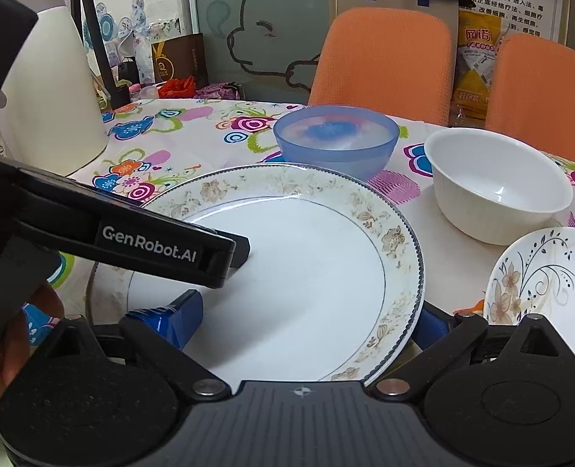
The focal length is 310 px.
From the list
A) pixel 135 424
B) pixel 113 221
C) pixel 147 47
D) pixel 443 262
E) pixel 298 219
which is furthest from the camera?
pixel 147 47

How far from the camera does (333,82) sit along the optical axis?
760mm

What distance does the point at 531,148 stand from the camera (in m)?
0.19

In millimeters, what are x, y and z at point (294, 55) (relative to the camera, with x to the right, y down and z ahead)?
(22, -827, 1301)

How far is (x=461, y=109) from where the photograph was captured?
85.7 cm

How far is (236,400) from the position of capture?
0.176ft

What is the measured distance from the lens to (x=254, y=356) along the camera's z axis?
140 mm

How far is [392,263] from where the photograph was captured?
6.17 inches

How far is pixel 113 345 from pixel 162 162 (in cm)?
26.4

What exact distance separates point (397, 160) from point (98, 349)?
279 mm

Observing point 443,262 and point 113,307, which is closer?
point 113,307

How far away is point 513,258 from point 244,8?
5.193 ft

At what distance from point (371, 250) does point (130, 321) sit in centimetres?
13.1

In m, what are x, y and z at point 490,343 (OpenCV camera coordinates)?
(0.061, 0.034, 0.077)

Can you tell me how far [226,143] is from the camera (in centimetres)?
33.0

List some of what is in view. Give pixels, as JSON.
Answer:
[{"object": "white bowl", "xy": [497, 192]}]

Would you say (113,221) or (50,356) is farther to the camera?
(113,221)

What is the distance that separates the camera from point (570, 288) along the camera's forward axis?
0.444 ft
